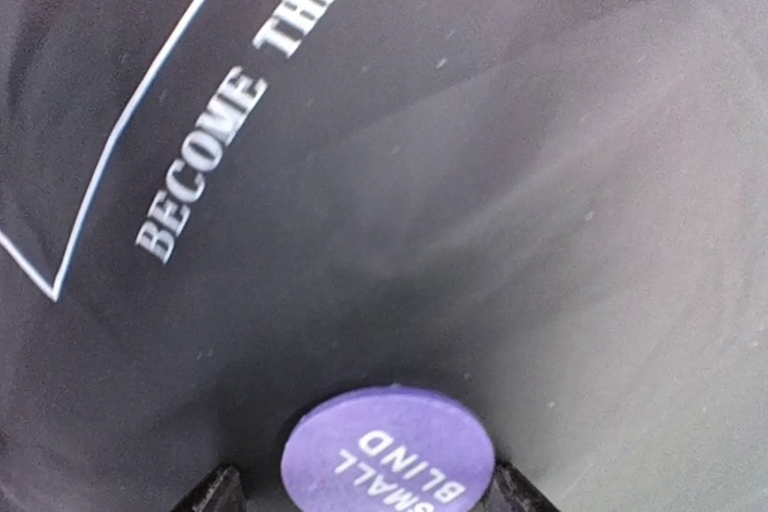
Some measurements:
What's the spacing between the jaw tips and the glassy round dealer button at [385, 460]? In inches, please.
0.6

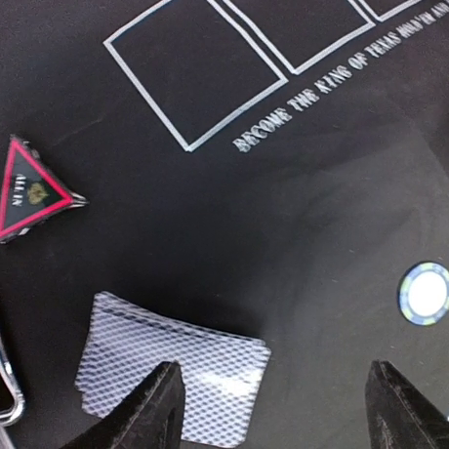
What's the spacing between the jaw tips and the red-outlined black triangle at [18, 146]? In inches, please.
7.5

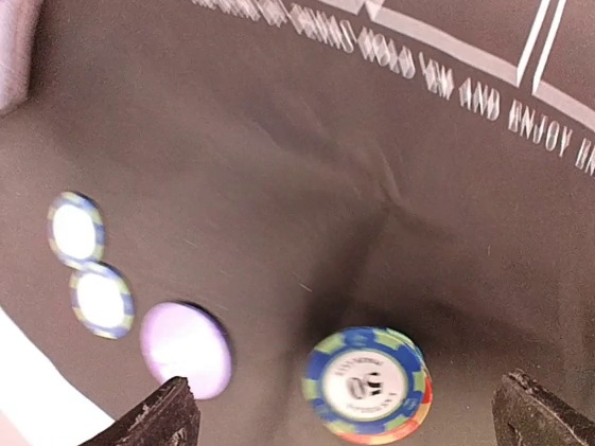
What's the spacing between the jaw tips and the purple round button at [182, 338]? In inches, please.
3.7

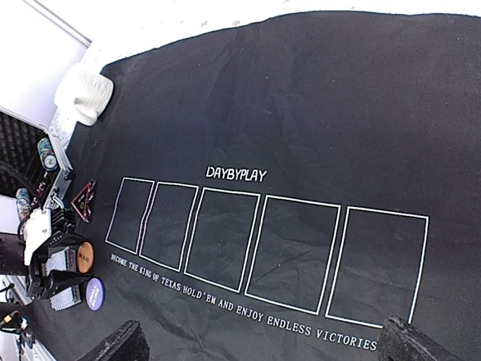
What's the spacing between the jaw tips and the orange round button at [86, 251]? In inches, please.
14.9

